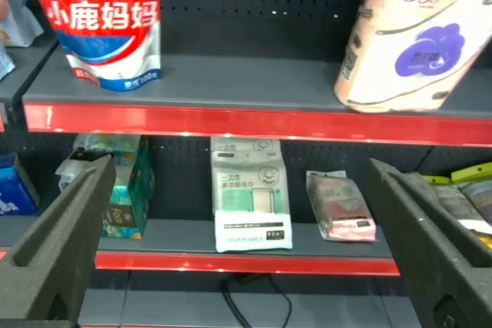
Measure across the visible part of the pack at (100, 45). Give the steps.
Physical size: about 12.6 cm
Endpoints: (61, 45), (159, 45)
Apparent size = 159 - 61 = 98 px
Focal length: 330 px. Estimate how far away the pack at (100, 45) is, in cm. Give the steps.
Distance = focal length * physical size / apparent size = 330 * 12.6 / 98 = 42.4 cm
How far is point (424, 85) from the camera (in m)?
0.413
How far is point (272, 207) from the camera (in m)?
0.719
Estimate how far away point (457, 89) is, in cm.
48.3
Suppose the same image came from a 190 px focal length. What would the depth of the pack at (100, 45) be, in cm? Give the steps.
Distance = focal length * physical size / apparent size = 190 * 12.6 / 98 = 24.4 cm
